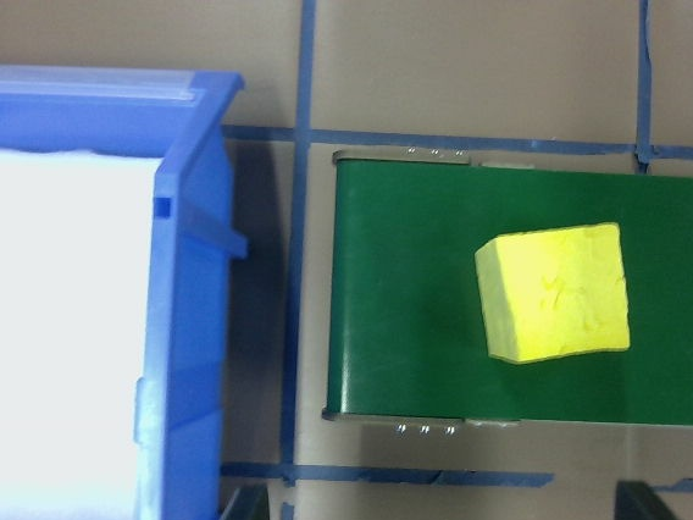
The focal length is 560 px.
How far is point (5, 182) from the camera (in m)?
0.360
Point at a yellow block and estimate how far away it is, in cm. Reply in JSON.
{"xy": [556, 294], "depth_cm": 28.2}
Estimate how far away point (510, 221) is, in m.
0.330
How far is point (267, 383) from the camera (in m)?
0.392
